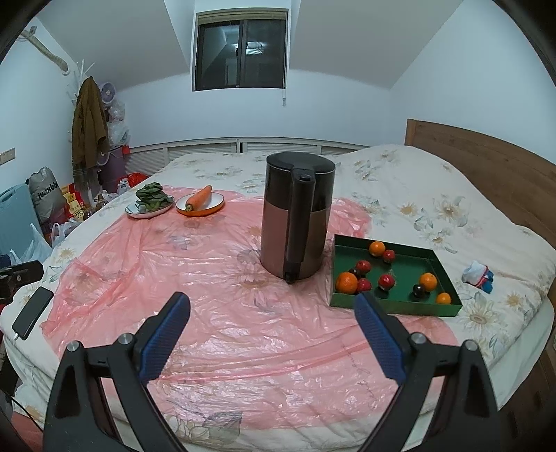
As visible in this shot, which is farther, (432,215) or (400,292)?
(432,215)

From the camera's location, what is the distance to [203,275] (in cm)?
40.6

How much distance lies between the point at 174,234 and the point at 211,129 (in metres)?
1.765

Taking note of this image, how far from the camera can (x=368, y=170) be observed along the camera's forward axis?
1040 mm

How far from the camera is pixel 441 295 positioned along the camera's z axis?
1.064 feet

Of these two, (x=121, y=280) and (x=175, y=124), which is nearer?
(x=121, y=280)

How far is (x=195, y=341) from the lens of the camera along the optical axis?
26.6 cm

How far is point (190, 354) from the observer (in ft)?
0.801

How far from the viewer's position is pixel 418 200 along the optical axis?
0.727 m

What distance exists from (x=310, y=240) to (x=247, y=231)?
0.722ft

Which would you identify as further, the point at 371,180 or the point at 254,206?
the point at 371,180

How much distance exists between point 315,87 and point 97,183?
2362mm

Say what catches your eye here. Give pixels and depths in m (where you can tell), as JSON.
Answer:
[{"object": "carrot", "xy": [200, 204], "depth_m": 0.672}, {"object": "small toy", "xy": [478, 275]}, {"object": "dark kettle", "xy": [295, 222], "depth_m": 0.316}, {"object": "green tray", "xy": [396, 308], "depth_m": 0.325}]

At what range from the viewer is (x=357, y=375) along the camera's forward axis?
8.69 inches

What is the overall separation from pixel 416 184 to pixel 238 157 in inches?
43.89

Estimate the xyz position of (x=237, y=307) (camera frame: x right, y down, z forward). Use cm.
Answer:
(-5.8, 12.4, 33.8)

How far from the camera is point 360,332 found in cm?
28.7

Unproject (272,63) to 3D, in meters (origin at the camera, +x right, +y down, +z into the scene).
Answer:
(0.004, -1.682, 1.632)
